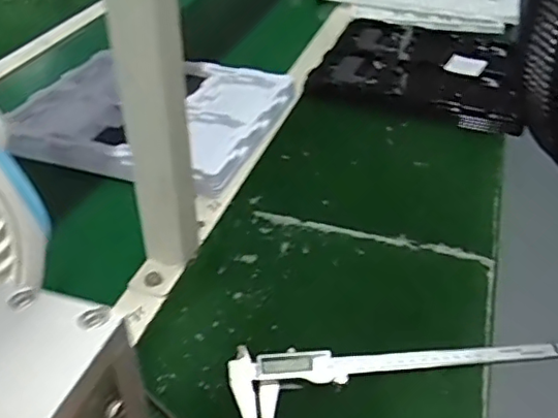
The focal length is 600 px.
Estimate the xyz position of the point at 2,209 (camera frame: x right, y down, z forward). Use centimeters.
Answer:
(-19.3, 0.0, 42.6)

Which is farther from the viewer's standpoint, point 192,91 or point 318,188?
point 192,91

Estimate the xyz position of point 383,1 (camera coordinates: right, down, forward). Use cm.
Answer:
(20.1, -39.5, 117.0)

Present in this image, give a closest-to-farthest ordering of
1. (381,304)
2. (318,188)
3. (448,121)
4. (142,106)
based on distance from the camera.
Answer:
(142,106)
(381,304)
(318,188)
(448,121)

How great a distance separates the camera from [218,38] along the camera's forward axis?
2754 mm

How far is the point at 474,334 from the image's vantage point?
0.529 m

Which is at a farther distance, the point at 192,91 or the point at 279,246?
the point at 192,91

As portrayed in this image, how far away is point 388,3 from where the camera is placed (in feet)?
3.808

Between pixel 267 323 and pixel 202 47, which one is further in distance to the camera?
pixel 202 47

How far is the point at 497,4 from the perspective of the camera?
116.3 centimetres

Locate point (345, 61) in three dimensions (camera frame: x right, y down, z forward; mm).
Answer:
(101, -221, 917)

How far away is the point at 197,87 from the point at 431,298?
48.0 centimetres

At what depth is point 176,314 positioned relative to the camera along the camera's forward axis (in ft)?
1.785

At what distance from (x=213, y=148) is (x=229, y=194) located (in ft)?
0.213

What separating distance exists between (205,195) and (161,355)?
0.718 ft

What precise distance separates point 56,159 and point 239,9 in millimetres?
2030

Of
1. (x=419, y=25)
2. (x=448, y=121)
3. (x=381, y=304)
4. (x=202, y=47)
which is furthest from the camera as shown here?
(x=202, y=47)

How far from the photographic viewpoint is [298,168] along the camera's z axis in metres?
0.749

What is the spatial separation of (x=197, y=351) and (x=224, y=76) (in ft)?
1.579

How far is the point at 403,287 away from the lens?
0.572m

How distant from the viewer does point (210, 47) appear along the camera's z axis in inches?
111.45

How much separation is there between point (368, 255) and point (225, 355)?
188mm

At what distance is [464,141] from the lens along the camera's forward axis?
80.2 cm
